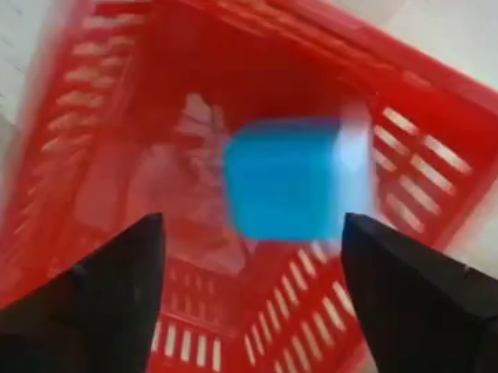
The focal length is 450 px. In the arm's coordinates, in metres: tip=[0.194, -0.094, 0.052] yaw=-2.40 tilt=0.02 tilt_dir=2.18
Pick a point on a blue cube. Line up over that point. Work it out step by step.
Blue cube: pixel (295, 181)
Where the gripper would land: (254, 183)
Offset right in the picture: about 0.013 m
Offset up in the picture: about 0.001 m
Picture right, in the arm's axes = (cos(yaw), sin(yaw)) = (cos(-2.40), sin(-2.40)) = (-0.737, -0.675)
Picture up, in the arm's axes = (-sin(yaw), cos(yaw)) = (0.675, -0.737)
Move = offset right * picture right + offset up * picture up = 0.013 * (-0.737, -0.675) + 0.001 * (0.675, -0.737) = (-0.009, -0.010) m
Target = tip + move = (0.194, -0.094) + (-0.009, -0.010) = (0.185, -0.104) m
Length of the move = sqrt((-0.009)^2 + (-0.010)^2) = 0.013 m
Lined up to begin with (within 0.02 m)? 0.013 < 0.02, so yes
